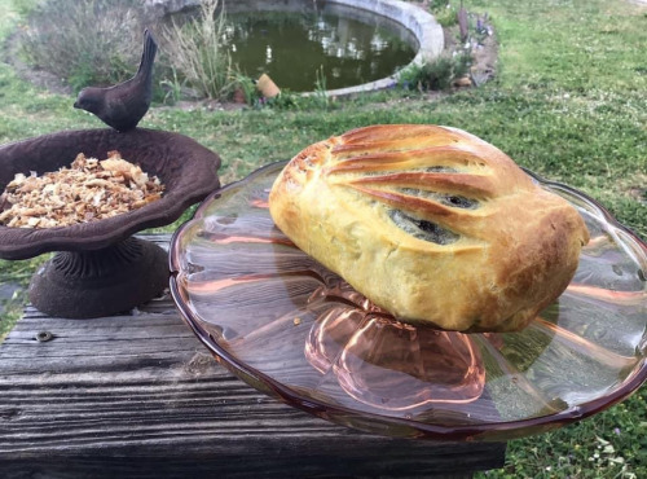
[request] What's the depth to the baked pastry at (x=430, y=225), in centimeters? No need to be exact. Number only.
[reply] 51
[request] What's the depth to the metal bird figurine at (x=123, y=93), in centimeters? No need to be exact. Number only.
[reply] 70
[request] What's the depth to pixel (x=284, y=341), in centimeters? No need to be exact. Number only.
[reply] 50
